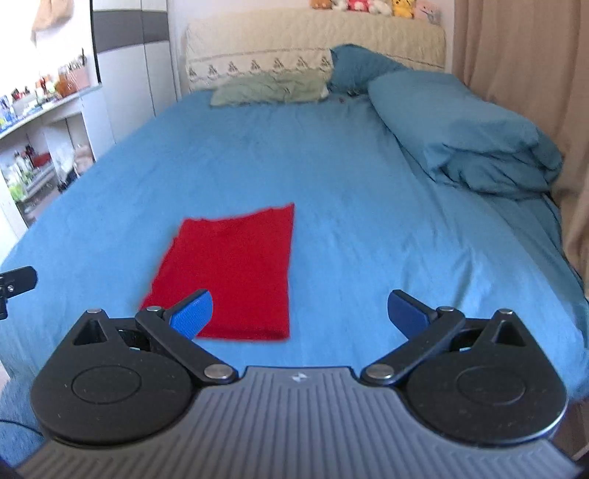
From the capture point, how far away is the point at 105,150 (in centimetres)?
104.2

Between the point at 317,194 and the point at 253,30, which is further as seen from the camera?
the point at 253,30

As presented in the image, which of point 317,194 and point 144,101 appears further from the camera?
point 144,101

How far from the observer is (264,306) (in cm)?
40.7

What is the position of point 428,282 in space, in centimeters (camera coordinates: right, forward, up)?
(24.1, 46.1, -8.7)

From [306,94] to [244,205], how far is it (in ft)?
3.33

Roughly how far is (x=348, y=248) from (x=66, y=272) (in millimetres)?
658

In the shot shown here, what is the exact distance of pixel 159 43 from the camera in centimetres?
133.5

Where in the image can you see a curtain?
[523, 73]

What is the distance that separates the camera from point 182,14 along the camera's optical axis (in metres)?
1.38

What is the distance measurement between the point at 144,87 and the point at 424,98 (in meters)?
1.52

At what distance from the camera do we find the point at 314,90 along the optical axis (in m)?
1.38

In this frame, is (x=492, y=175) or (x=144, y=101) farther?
(x=144, y=101)

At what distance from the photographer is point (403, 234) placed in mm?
570

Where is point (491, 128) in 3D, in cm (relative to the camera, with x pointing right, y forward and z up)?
(54.3, 58.4, 30.0)

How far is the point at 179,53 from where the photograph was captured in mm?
1559

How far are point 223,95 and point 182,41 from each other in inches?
28.46

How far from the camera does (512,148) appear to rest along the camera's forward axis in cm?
57.4
